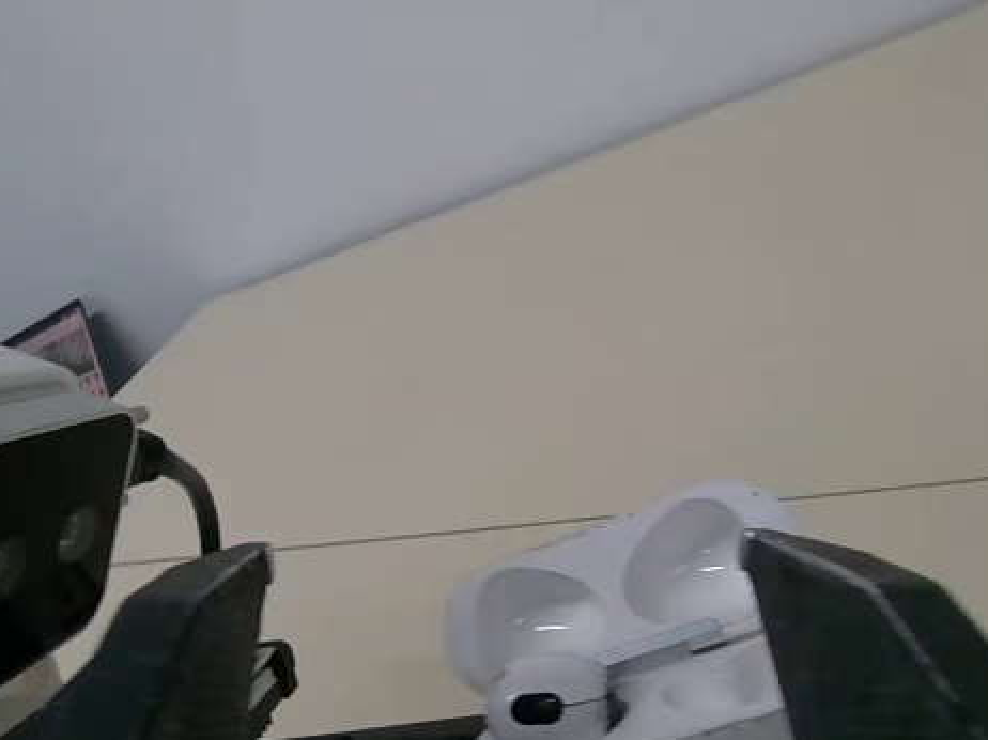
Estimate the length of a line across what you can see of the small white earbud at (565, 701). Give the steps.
Physical size: about 1.7 cm
Edges: (488, 725), (609, 689)
Apparent size = sqrt((609 - 488)^2 + (725 - 689)^2) = 126 px
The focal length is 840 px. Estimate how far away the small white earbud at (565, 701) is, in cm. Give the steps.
Depth = focal length * physical size / apparent size = 840 * 1.7 / 126 = 11.3 cm
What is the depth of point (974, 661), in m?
0.067
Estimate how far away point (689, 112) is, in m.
0.622
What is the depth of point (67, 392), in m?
0.120
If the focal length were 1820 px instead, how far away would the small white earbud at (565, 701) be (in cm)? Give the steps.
Depth = focal length * physical size / apparent size = 1820 * 1.7 / 126 = 24.6 cm
